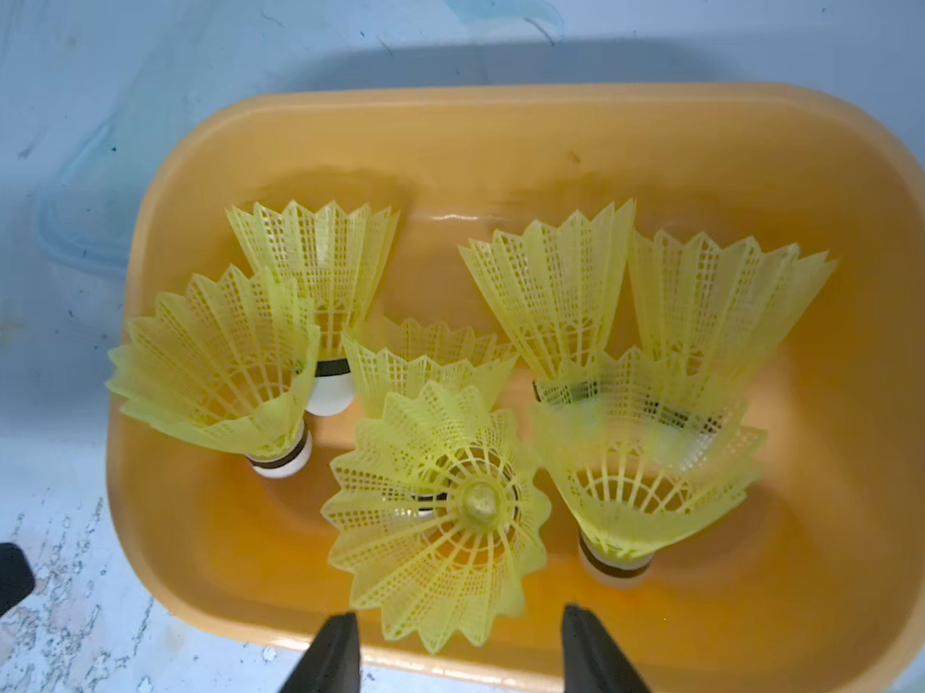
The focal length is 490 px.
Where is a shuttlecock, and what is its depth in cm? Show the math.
Location: (217, 359)
Edge pixels: (193, 443), (264, 277)
Apparent span = √((264 - 193)² + (443 - 277)²) = 181 px
True span ≈ 5.8 cm
Distance from the camera = focal length × true span / apparent span = 490 × 5.8 / 181 = 15.7 cm
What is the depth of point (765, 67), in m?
0.21
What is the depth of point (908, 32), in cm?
19.9
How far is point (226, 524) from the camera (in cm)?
18.6
